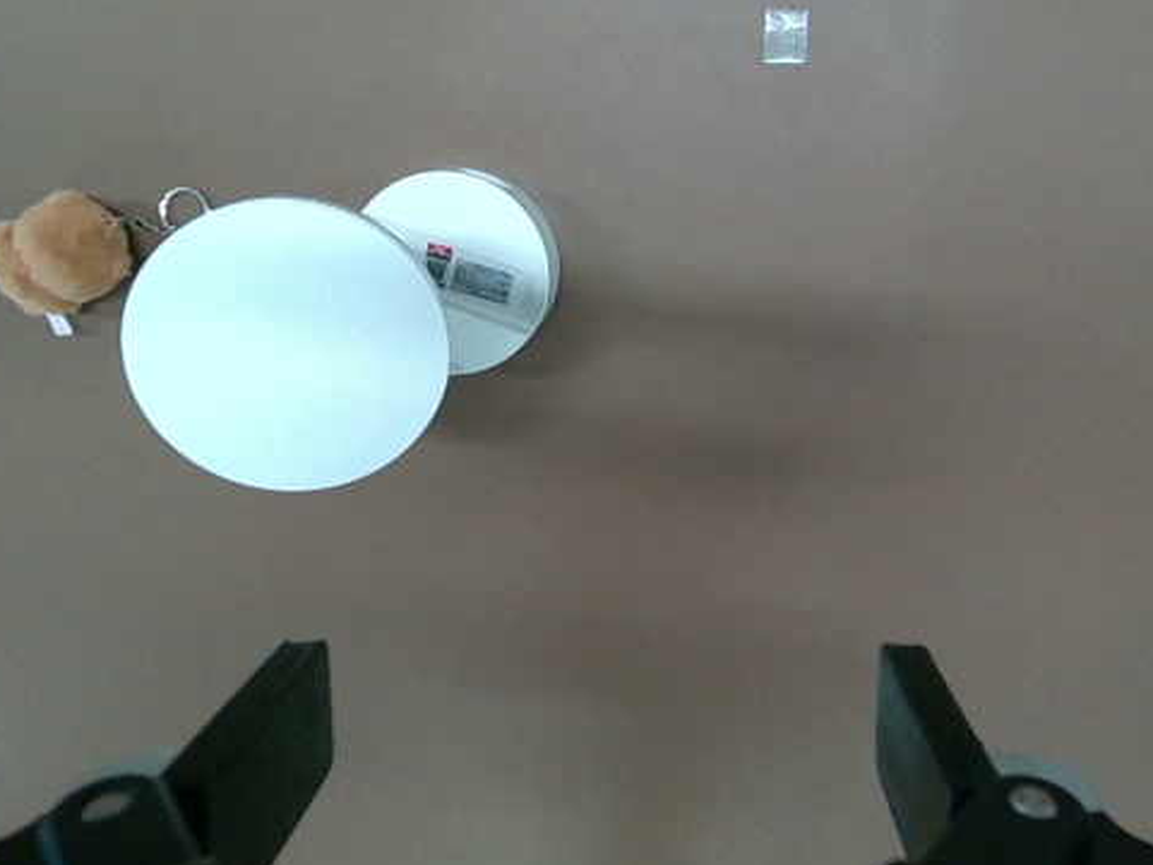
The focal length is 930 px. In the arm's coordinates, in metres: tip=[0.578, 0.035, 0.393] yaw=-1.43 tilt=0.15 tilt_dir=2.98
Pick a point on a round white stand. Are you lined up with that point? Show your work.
Round white stand: at (287, 339)
Going straight down, the gripper lands at: (676, 265)
Offset right in the image ≈ -0.140 m
Offset up in the image ≈ 0.012 m (as if seen from straight overhead; perspective puts the point's pixel below the landing spot)
Image right, in the arm's axes = (cos(yaw), sin(yaw)) = (cos(-1.43), sin(-1.43)) = (0.140, -0.990)
Image up, in the arm's axes = (-sin(yaw), cos(yaw)) = (0.990, 0.140)
Move = offset right * image right + offset up * image up = -0.140 * (0.140, -0.990) + 0.012 * (0.990, 0.140) = (-0.008, 0.140) m
Target = tip + move = (0.578, 0.035) + (-0.008, 0.140) = (0.570, 0.175) m
Distance to move = sqrt((-0.008)^2 + 0.140^2) = 0.140 m
Lined up (within 0.02 m)? 0.140 >= 0.02, so no
